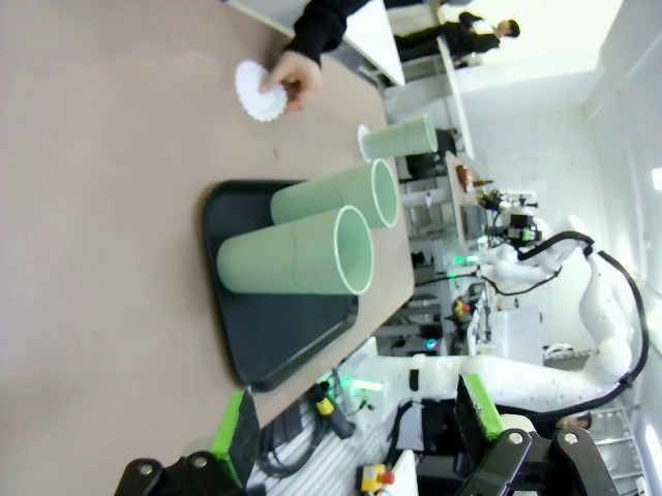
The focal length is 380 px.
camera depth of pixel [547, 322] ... 401.7 cm
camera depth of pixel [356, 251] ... 39.9 cm
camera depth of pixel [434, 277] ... 215.5 cm
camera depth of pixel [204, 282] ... 39.5 cm
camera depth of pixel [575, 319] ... 392.3 cm
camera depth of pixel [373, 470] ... 92.2 cm
